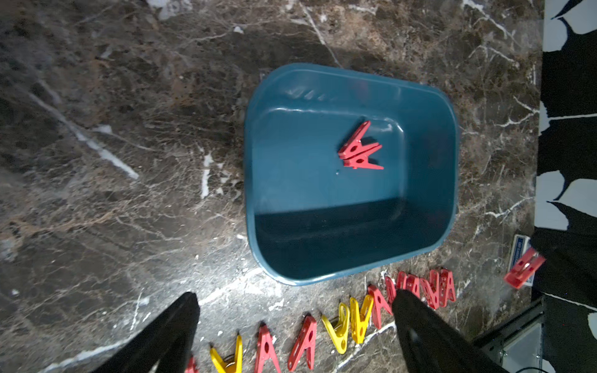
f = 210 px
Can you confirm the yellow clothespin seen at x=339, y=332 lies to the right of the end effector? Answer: yes
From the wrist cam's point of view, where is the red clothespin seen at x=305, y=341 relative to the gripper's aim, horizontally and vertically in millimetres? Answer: right by 14 mm / down by 170 mm
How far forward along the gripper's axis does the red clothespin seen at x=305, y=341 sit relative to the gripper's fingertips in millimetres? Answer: 72 mm
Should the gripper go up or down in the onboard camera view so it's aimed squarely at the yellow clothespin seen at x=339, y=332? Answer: down
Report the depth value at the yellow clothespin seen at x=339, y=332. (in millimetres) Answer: 259 mm
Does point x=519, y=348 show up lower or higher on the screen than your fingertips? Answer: lower
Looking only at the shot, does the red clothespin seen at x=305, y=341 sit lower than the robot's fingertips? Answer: yes
